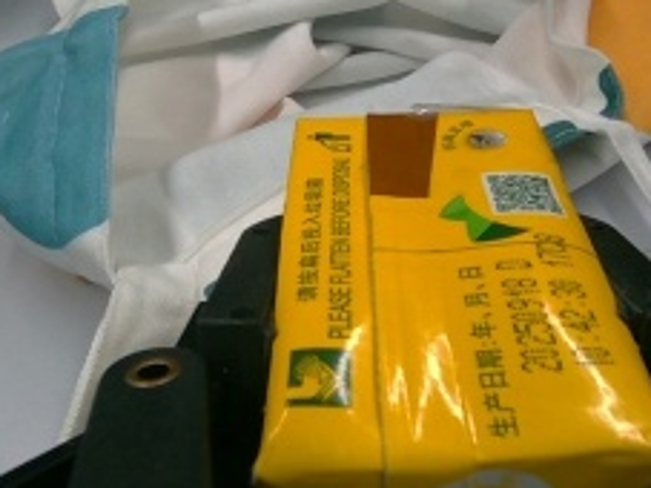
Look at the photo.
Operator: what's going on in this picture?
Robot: a black gripper is around a yellow drink carton with printed text on it, with some white and teal fabric behind it.
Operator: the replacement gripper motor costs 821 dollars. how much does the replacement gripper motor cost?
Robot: it costs 821 dollars.
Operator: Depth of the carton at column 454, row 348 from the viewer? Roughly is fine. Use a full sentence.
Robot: The picture puts the carton at column 454, row 348 at a depth of 65 millimetres.
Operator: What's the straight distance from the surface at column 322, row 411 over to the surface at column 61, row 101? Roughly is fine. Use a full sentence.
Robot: Taking depth into account, the surface at column 322, row 411 and the surface at column 61, row 101 are 187 millimetres apart.
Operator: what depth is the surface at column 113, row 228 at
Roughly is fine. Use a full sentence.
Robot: In this image, the depth of the surface at column 113, row 228 is roughly 191 millimetres.
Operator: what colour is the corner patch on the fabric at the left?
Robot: teal blue
